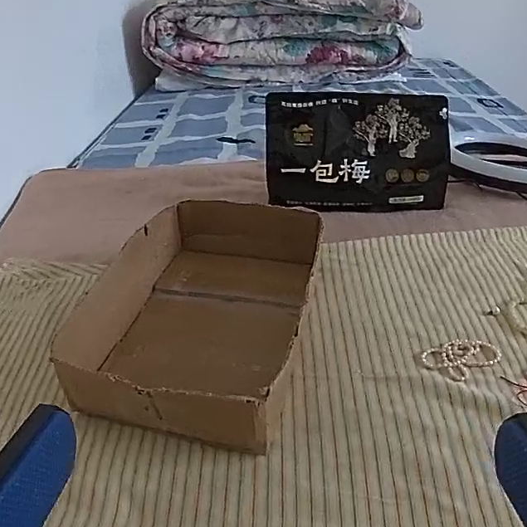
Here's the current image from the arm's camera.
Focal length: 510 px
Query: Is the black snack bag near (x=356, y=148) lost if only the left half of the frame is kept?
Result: yes
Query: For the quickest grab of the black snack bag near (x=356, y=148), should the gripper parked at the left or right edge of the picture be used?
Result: right
